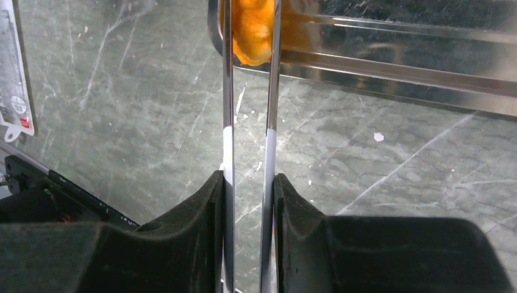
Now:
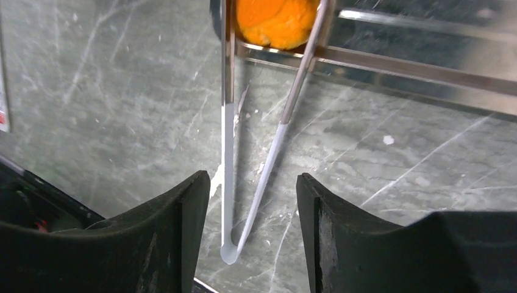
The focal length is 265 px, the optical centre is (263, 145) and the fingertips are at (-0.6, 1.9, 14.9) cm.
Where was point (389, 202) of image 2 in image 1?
[381, 197]
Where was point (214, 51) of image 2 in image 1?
[212, 56]
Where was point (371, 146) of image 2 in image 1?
[362, 143]
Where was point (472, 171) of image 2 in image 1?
[461, 166]
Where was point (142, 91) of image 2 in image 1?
[149, 96]
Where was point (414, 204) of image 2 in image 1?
[406, 199]
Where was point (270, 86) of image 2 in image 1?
[265, 88]
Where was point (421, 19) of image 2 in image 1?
[409, 23]
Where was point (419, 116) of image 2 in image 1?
[408, 113]
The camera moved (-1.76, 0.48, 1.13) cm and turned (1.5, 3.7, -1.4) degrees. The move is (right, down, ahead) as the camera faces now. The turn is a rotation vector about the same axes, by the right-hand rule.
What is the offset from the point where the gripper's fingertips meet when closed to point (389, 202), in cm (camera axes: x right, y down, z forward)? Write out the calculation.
Same point in image 1: (381, 197)
Lens distortion: small
Corrected for the turn = (381, 197) rotated by (-1.5, -3.7, 1.4) degrees = (360, 205)
Shift in x = 360 - 389 = -29 px
Pixels from centre = 360 - 263 = 97 px
Depth = (focal length · move right - pixels from centre · move ahead) / shift = (265 · (-1.76) - 97 · 1.13) / (-29) = (-466.4 - 109.61) / (-29) = -576.01 / (-29) = 19.9 cm
Right of the camera = (x - centre x) · depth / focal length = (389 - 263) · 19.9 / 265 = 9.5 cm
Down from the camera = (y - centre y) · depth / focal length = (202 - 145) · 19.9 / 265 = 4.3 cm
From the fingertips = (right, down, depth) - fingertips = (9.5, 4.3, 19.9) - (-0.6, 1.9, 14.9) = (10.1, 2.4, 5.0) cm
Would the fingertips close on that exact spot? no
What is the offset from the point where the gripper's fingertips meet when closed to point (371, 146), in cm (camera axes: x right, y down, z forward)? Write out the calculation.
Same point in image 1: (362, 143)
Lens distortion: small
Corrected for the turn = (362, 143) rotated by (-1.5, -3.7, 1.4) degrees = (343, 152)
Shift in x = 343 - 371 = -28 px
Pixels from centre = 343 - 263 = 80 px
Depth = (focal length · move right - pixels from centre · move ahead) / shift = (265 · (-1.76) - 80 · 1.13) / (-28) = (-466.4 - 90.4) / (-28) = -556.8 / (-28) = 19.9 cm
Right of the camera = (x - centre x) · depth / focal length = (371 - 263) · 19.9 / 265 = 8.1 cm
Down from the camera = (y - centre y) · depth / focal length = (146 - 145) · 19.9 / 265 = 0.1 cm
From the fingertips = (right, down, depth) - fingertips = (8.1, 0.1, 19.9) - (-0.6, 1.9, 14.9) = (8.7, -1.8, 5.0) cm
Would the fingertips close on that exact spot? no
